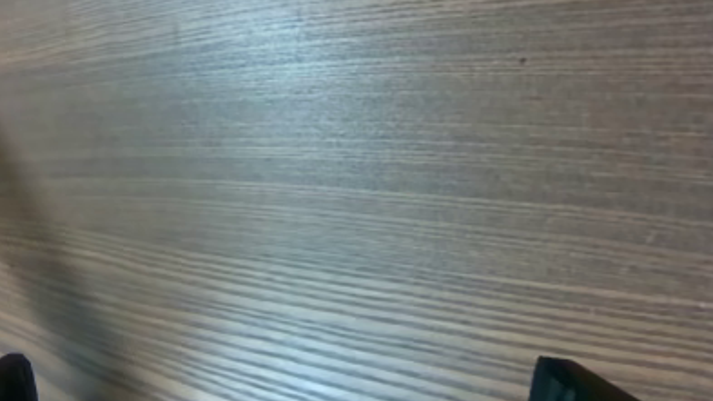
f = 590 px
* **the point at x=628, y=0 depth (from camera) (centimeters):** 23.3
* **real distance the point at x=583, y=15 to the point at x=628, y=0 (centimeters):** 1.6
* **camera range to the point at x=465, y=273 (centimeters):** 28.4
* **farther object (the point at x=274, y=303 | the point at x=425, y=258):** point at x=274, y=303
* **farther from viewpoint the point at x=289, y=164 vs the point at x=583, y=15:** point at x=289, y=164
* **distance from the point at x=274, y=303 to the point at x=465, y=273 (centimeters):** 11.6
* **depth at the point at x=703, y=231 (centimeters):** 23.8
